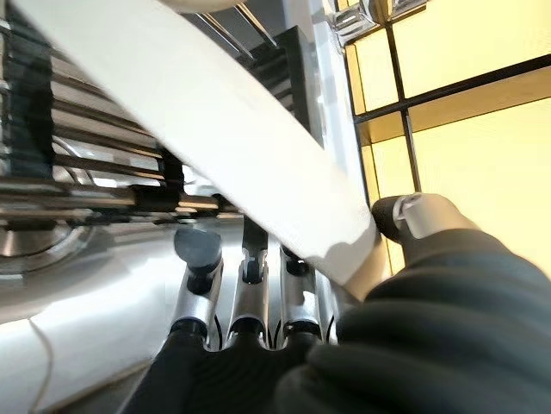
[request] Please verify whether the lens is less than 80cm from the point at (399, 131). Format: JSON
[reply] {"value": true}
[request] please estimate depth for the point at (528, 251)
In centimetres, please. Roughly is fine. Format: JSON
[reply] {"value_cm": 33}
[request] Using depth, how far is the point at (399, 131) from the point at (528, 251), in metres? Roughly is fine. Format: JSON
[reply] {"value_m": 0.22}
